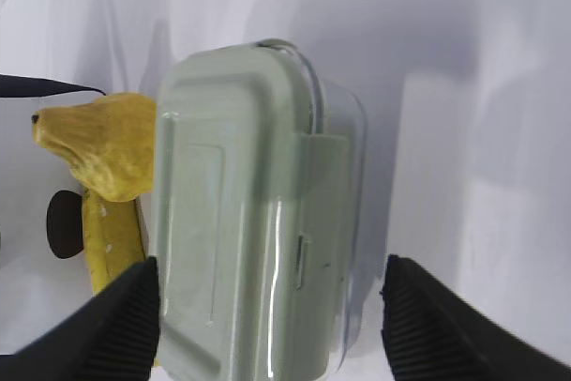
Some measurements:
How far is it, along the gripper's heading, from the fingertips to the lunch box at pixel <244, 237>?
36 mm
